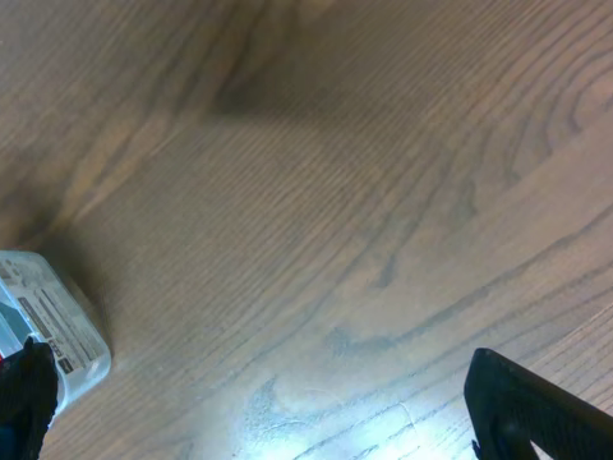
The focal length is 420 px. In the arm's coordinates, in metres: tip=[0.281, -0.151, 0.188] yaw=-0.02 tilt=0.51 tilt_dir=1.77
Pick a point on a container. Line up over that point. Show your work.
Container: at (10, 288)
Where the gripper would land: (295, 299)
Gap right in the picture ≈ -0.166 m
Gap up in the picture ≈ 0.009 m
Picture right, in the arm's axes = (cos(yaw), sin(yaw)) = (cos(-0.02), sin(-0.02)) = (1.000, -0.020)
Picture up, in the arm's axes = (-sin(yaw), cos(yaw)) = (0.020, 1.000)
Move = gap right × picture right + gap up × picture up = -0.166 × (1.000, -0.020) + 0.009 × (0.020, 1.000) = (-0.166, 0.012) m
New position = tip + move = (0.281, -0.151) + (-0.166, 0.012) = (0.115, -0.139) m
Length of the move = √((-0.166)² + 0.012²) = 0.166 m
Lined up already (within 0.02 m)? 0.166 ≥ 0.02, so no
